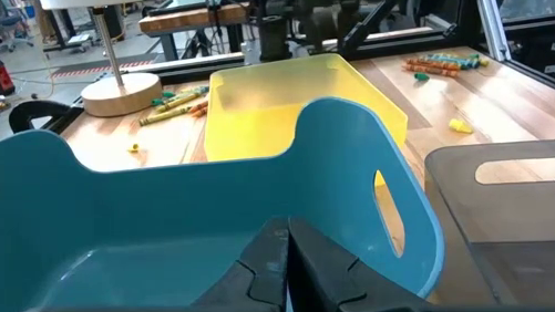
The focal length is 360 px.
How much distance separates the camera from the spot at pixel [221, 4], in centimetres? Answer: 165.5 cm
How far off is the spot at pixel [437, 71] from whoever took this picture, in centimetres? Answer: 61.2 cm
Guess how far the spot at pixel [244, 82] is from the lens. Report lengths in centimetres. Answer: 53.5 cm
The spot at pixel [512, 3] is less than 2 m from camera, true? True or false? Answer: false
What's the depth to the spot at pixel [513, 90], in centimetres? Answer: 52.0 cm
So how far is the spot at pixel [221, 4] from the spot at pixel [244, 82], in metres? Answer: 1.280 m
